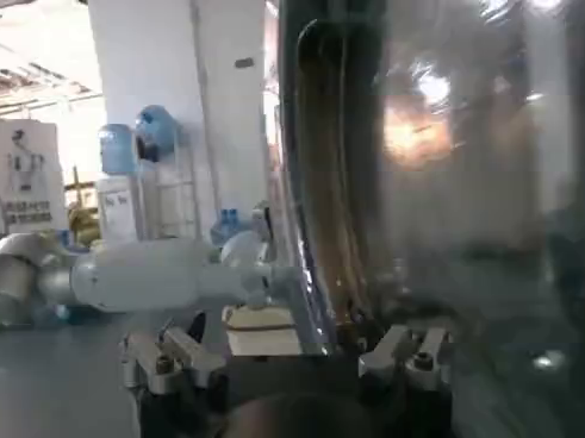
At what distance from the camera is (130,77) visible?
12.374ft

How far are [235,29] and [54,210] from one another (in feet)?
7.794

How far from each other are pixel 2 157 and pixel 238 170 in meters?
1.986

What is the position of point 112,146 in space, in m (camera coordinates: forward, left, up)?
(3.354, 1.577, 0.630)

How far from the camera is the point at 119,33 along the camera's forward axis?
3.733 metres

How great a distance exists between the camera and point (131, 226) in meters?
3.321

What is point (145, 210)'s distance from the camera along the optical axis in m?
3.487

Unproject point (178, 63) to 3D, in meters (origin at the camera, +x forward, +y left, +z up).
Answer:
(3.776, 1.114, 1.506)

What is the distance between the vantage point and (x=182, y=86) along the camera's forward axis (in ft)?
12.452

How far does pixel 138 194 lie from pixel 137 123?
2.014ft

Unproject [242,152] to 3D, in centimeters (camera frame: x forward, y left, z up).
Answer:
(388.0, 49.9, 64.8)

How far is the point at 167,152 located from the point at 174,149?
0.460 ft

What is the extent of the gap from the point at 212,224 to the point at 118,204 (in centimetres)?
91.5

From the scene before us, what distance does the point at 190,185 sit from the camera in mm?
3752

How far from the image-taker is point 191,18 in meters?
3.743

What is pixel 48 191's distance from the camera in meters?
3.318

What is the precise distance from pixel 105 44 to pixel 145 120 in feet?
4.054

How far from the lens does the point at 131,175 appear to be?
339.2 cm
